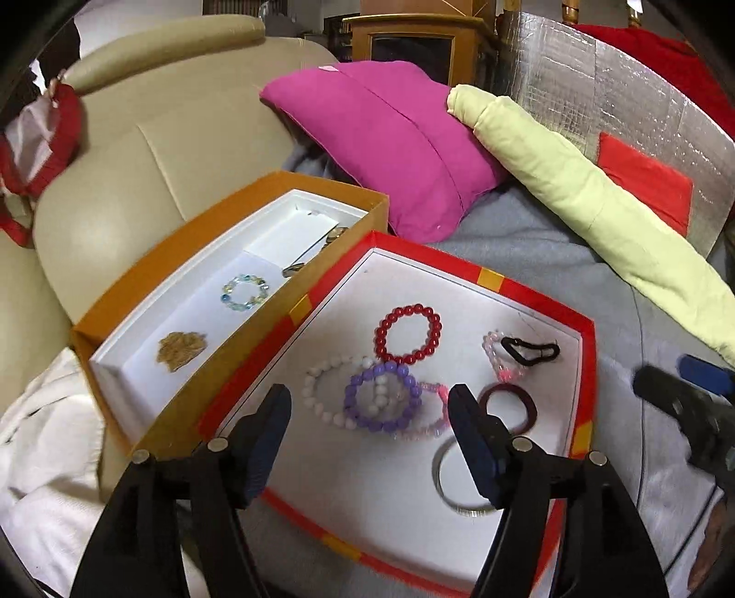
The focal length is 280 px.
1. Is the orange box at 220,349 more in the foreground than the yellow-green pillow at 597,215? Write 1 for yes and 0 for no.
1
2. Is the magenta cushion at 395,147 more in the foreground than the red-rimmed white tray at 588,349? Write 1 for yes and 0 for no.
0
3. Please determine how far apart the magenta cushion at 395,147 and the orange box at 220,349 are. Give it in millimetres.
Taking depth into account, the magenta cushion at 395,147 and the orange box at 220,349 are 318 millimetres apart.
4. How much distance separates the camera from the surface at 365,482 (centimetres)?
From where the picture was taken, the surface at 365,482 is about 17.0 centimetres away.
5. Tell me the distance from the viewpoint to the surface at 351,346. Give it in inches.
The depth of the surface at 351,346 is 9.5 inches.
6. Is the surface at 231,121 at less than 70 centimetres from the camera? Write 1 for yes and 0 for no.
1
